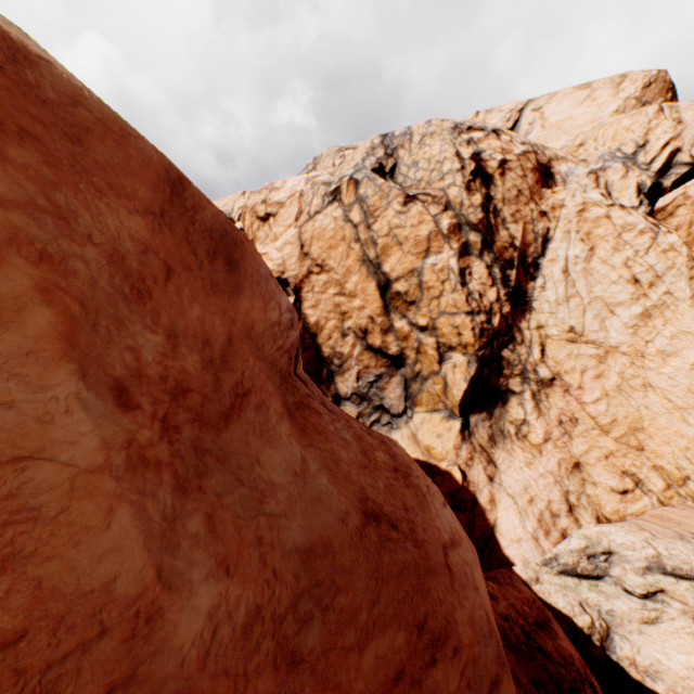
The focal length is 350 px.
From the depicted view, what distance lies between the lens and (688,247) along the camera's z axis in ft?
68.0

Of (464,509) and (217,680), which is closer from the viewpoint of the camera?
(217,680)

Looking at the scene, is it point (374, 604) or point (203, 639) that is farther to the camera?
point (374, 604)

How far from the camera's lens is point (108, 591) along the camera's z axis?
1.28 meters

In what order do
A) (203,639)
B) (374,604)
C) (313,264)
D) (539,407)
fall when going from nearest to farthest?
(203,639), (374,604), (539,407), (313,264)

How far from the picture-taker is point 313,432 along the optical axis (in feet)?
11.2

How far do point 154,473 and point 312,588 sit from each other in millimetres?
1370

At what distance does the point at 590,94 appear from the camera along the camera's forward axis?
47.3 meters

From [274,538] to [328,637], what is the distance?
0.70m

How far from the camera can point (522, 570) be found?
522 inches

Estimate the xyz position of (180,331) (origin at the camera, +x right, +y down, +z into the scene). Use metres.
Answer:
(-1.04, -0.10, 2.16)

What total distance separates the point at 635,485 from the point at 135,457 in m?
21.7

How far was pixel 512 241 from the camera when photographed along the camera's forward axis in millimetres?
19828

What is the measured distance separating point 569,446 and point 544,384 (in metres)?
3.25

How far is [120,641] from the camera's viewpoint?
1.30 metres

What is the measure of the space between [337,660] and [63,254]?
2.71 m

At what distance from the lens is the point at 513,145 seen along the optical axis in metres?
20.9

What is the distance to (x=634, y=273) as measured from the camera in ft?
64.4

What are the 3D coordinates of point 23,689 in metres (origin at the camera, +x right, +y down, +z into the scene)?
(-1.01, 1.07, 1.08)

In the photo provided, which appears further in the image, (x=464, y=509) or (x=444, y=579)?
(x=464, y=509)

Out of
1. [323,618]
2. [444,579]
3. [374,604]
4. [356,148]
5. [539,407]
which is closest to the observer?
[323,618]

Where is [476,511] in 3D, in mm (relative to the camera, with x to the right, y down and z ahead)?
(5873, 7446, 15727)

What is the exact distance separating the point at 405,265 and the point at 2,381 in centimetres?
1925
